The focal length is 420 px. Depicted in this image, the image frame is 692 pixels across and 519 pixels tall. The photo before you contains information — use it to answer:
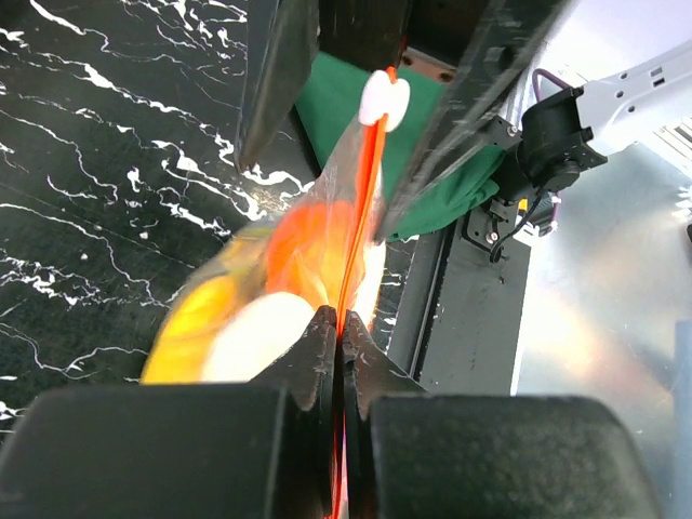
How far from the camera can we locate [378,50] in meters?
0.187

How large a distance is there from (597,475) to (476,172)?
0.502m

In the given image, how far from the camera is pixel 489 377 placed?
474 millimetres

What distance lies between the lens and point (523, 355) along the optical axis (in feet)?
1.663

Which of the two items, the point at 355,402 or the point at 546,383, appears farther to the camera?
the point at 546,383

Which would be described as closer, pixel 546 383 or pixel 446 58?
pixel 446 58

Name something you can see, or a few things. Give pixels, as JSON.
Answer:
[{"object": "zip strip", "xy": [357, 216]}]

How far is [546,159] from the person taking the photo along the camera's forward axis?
1.427 feet

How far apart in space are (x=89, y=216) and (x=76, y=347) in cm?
10.9

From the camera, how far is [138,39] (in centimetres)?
40.7

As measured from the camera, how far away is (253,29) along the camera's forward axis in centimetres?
15.8

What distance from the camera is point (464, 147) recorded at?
0.581ft

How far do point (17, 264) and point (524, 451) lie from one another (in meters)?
0.398

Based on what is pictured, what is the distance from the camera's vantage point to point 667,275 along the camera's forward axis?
0.669 meters

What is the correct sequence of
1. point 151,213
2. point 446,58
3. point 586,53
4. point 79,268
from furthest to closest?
point 586,53 → point 151,213 → point 79,268 → point 446,58

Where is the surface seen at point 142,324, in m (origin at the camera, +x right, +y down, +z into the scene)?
(-0.171, 0.051, 0.349)

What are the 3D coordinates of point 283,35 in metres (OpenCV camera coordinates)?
(-0.024, -0.084, 0.155)

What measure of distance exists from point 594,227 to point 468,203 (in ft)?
0.817
